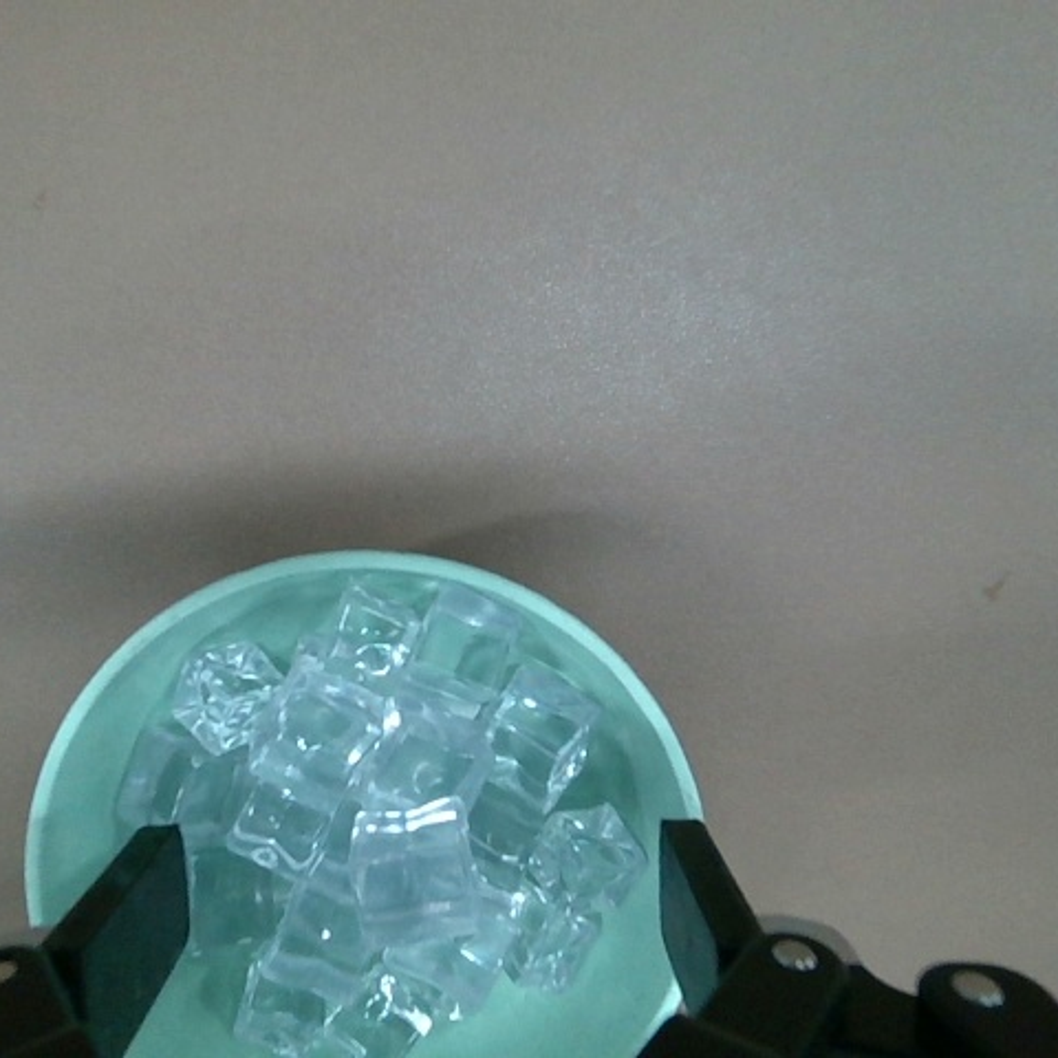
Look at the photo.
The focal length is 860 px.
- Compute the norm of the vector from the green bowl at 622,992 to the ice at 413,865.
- about 53 mm
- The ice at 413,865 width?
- about 27 mm
